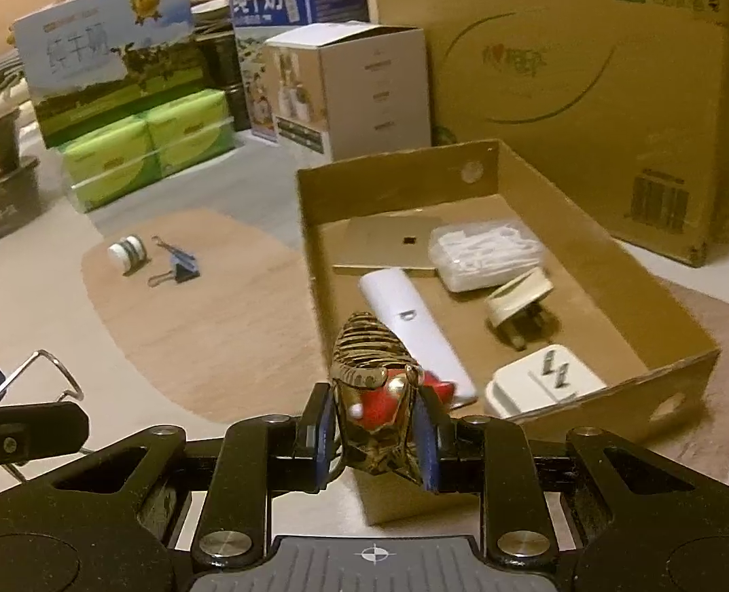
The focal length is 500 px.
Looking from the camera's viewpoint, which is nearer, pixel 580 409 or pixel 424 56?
pixel 580 409

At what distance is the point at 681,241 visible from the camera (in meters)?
0.388

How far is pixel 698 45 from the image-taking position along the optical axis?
0.953 ft

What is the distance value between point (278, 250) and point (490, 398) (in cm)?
27.4

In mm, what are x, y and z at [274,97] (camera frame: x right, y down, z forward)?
(-104, -226, 545)

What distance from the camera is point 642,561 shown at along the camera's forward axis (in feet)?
0.163

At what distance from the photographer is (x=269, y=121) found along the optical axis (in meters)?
0.732

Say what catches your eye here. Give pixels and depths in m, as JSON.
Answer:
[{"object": "shallow cardboard box", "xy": [613, 254], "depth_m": 0.330}, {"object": "white remote", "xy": [410, 316], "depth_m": 0.362}, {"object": "white adapter", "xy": [545, 383], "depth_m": 0.276}, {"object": "cream plug", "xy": [518, 299], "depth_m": 0.332}]

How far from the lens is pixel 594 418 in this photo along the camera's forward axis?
0.233 metres

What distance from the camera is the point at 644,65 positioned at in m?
0.335

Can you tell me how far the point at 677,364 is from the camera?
228 millimetres

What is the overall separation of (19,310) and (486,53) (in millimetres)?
553

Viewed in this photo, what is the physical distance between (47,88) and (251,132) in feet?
1.132

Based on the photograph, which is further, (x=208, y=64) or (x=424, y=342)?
(x=208, y=64)

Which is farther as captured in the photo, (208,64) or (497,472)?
(208,64)

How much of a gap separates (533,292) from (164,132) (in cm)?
56.8

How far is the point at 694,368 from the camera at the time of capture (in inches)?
9.15

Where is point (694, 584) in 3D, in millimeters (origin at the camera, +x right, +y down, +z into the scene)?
(39, 35, 44)
